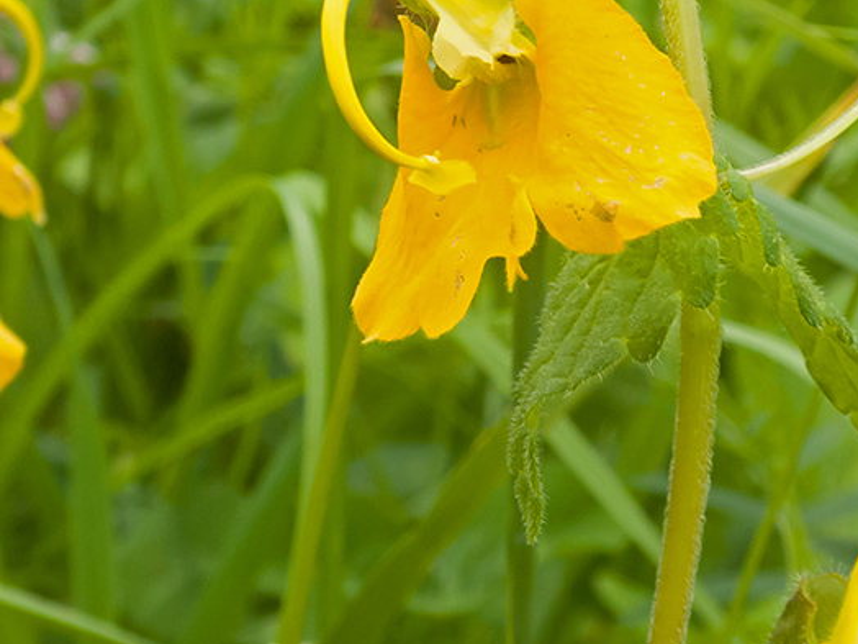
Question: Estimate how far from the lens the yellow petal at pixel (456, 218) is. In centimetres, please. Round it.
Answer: 15 centimetres.

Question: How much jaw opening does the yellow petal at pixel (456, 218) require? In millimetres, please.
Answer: 9 millimetres.

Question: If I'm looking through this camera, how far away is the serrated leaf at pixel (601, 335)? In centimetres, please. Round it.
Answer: 15 centimetres.

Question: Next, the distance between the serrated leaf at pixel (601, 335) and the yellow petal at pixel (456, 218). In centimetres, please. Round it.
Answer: 1 centimetre.

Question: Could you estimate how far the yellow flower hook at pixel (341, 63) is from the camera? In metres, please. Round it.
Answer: 0.14 metres.

